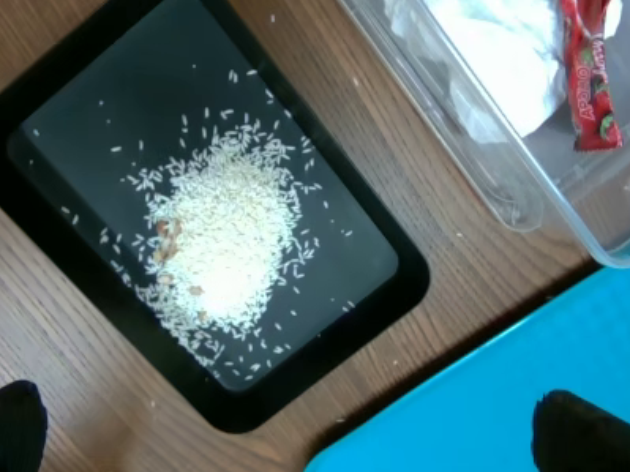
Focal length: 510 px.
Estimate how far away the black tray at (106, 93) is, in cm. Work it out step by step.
Actual size: about 29.6 cm
Edges: (61, 43), (337, 364)
Size in pixels = sqrt((337 - 61)^2 + (364 - 43)^2) = 423 px
Distance from the camera = focal length * actual size / size in pixels = 510 * 29.6 / 423 = 35.7 cm
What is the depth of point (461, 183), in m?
0.375
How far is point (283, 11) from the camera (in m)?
0.341
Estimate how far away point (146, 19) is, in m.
0.335
